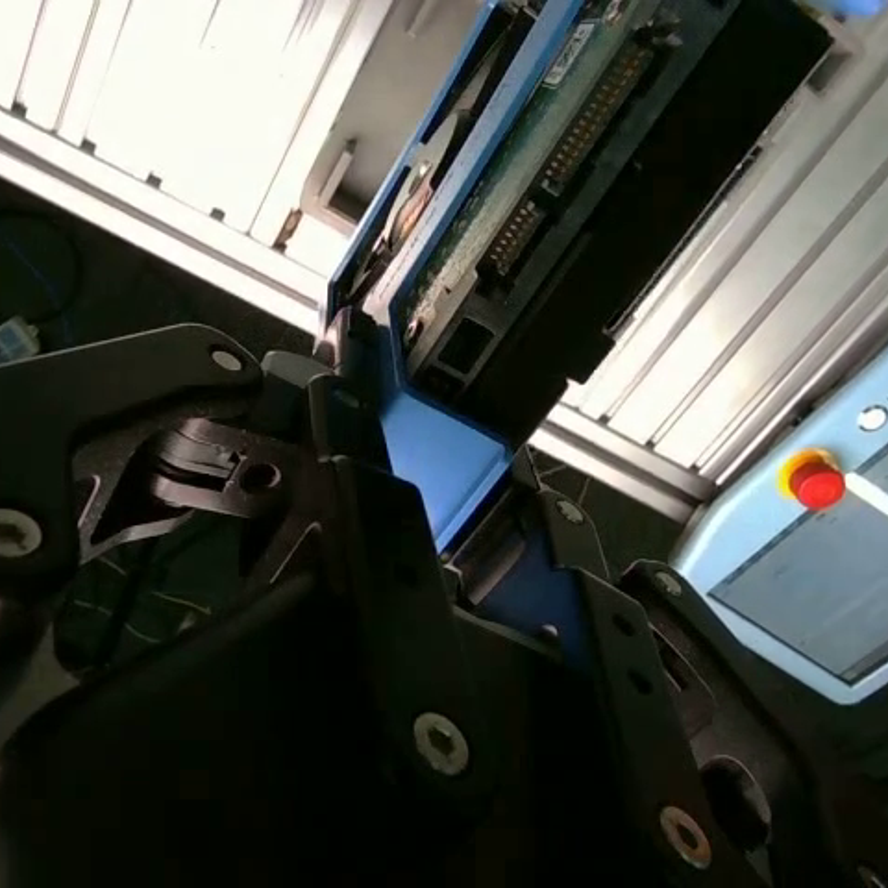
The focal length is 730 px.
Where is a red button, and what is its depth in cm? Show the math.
Location: (814, 481)
Opposite edges: (796, 495), (840, 473)
Span in pixels = sqrt((840 - 796)^2 + (495 - 473)^2) = 49 px
Physical span ≈ 2.8 cm
Distance = focal length * physical span / span in pixels = 730 * 2.8 / 49 = 41.7 cm
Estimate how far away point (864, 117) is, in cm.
39.6
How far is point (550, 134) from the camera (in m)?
0.118
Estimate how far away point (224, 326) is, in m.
1.340
